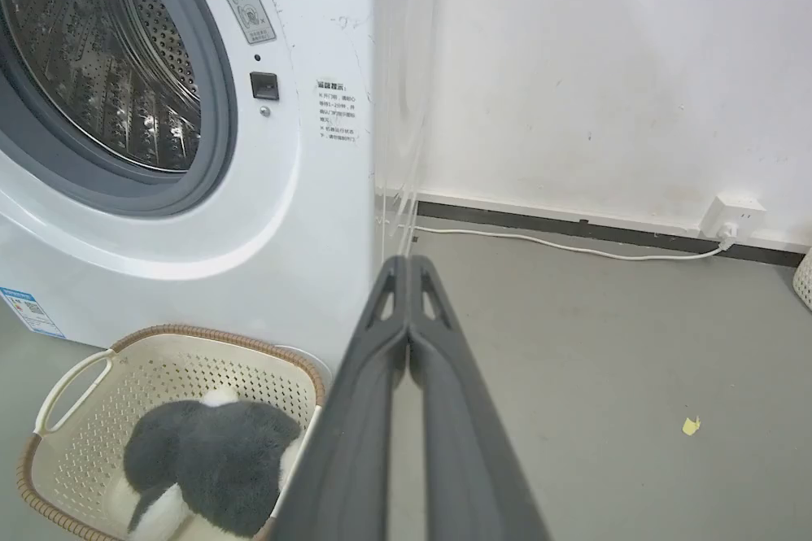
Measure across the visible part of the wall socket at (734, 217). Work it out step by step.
True span ~ 11.4 cm
Edge pixels: (705, 213), (761, 222)
Apparent span = sqrt((761 - 705)**2 + (222 - 213)**2) = 57 px
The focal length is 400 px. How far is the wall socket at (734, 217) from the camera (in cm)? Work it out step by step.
Distance = focal length * true span / apparent span = 400 * 11.4 / 57 = 80.0 cm
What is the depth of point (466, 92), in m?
0.803
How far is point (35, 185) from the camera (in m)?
0.464
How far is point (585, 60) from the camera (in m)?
0.733
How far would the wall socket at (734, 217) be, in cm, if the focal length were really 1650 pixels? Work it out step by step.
Distance = focal length * true span / apparent span = 1650 * 11.4 / 57 = 330.0 cm
